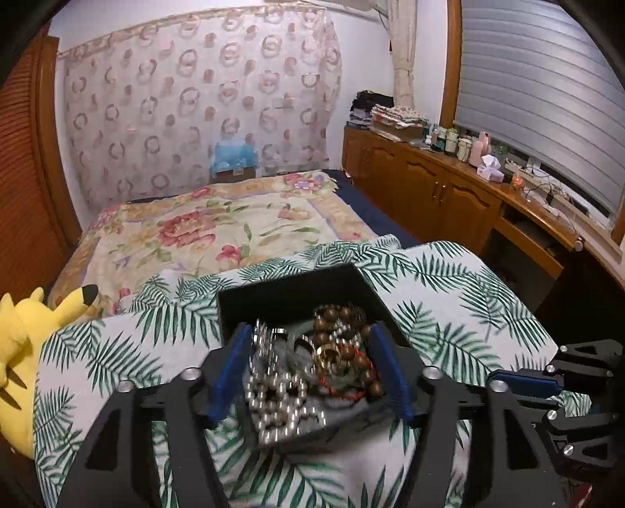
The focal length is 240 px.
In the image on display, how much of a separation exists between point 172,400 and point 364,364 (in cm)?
15.3

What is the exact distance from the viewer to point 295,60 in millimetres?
1363

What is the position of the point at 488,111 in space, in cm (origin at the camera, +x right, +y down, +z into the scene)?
(119.9, -105.5, 104.1)

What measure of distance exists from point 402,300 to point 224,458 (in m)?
0.245

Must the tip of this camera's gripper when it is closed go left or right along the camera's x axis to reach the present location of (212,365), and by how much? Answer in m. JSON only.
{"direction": "left", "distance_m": 0.037}

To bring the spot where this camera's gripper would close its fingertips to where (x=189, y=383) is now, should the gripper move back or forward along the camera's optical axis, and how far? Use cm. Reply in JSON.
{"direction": "back", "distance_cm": 6.6}

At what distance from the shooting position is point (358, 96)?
1664mm

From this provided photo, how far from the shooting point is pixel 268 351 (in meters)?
0.189

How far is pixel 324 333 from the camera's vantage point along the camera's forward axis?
0.683ft

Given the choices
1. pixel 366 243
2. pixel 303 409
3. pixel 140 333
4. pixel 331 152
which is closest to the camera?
pixel 303 409

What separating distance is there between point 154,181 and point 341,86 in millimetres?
1760

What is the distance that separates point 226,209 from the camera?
1015mm

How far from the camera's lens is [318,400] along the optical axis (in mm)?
174

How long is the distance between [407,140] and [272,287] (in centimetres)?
164.4

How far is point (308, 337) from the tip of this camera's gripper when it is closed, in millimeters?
88

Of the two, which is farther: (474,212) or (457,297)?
(474,212)

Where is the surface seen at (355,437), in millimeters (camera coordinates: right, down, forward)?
(35, 136, 153)

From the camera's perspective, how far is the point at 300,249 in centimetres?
80.6

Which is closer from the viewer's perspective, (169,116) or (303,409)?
(303,409)

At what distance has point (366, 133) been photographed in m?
1.677

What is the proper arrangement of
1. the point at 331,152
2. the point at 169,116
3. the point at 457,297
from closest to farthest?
the point at 457,297 < the point at 169,116 < the point at 331,152

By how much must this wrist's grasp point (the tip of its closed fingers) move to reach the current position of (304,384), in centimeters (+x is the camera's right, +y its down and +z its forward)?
(-0.6, 5.9, 4.3)

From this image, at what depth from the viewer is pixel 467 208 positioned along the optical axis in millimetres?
1051

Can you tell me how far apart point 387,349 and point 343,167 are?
2.278 metres

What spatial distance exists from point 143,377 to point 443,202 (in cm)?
145.6

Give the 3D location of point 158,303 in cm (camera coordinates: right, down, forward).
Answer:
(-36.6, 8.9, 48.2)

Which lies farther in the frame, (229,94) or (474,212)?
(229,94)
